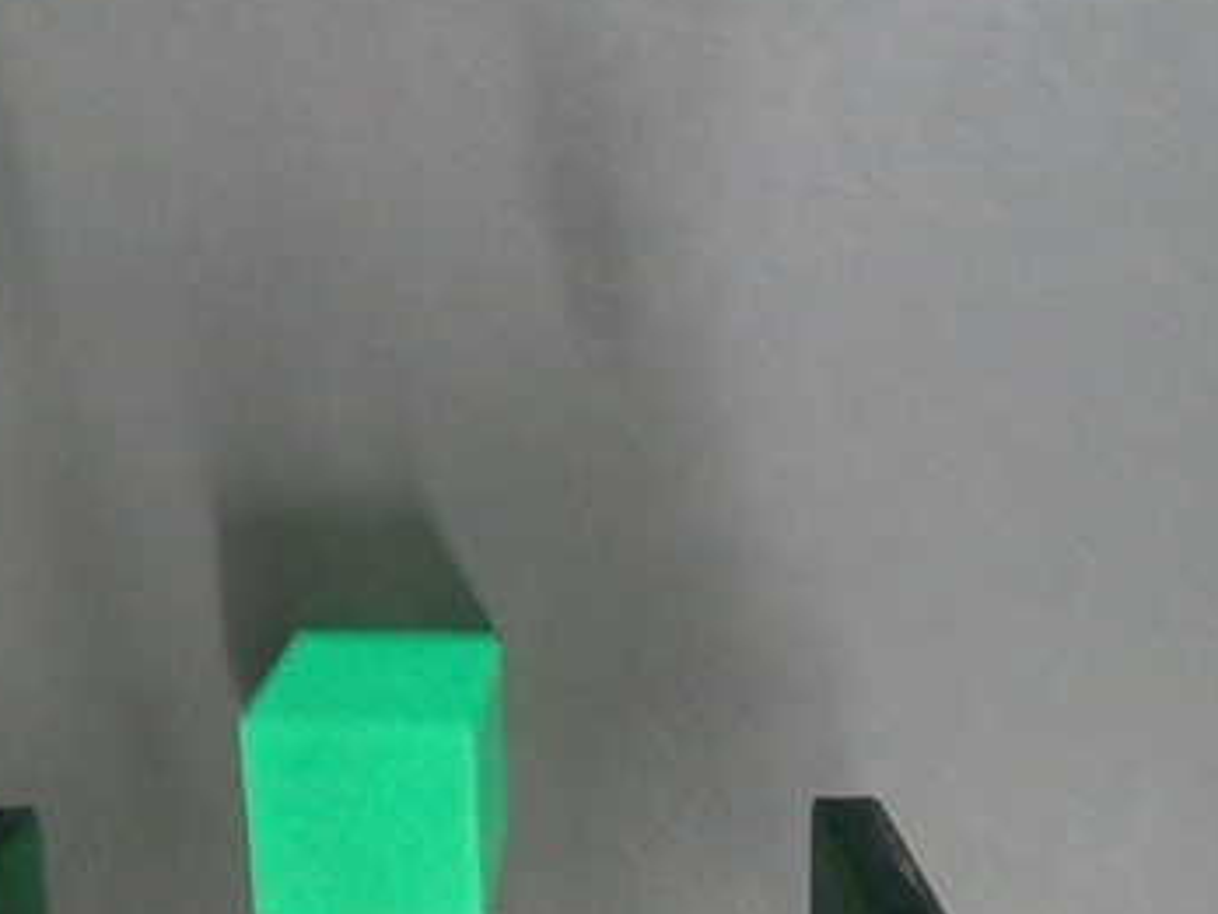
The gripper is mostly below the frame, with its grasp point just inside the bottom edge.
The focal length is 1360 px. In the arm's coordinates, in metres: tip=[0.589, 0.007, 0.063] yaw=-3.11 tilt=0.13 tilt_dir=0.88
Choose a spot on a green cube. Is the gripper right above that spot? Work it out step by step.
Green cube: pixel (372, 733)
Spot straight below the gripper: (469, 760)
Gap right in the picture ≈ -0.014 m
Gap up in the picture ≈ 0.003 m
Picture right, in the arm's axes = (cos(yaw), sin(yaw)) = (cos(-3.11), sin(-3.11)) = (-1.000, -0.032)
Picture up, in the arm's axes = (-sin(yaw), cos(yaw)) = (0.032, -1.000)
Move = gap right × picture right + gap up × picture up = -0.014 × (-1.000, -0.032) + 0.003 × (0.032, -1.000) = (0.014, -0.003) m
Target = tip + move = (0.589, 0.007) + (0.014, -0.003) = (0.603, 0.004) m
Length of the move = √(0.014² + (-0.003)²) = 0.014 m
Lined up (within 0.02 m)? 0.014 < 0.02, so yes
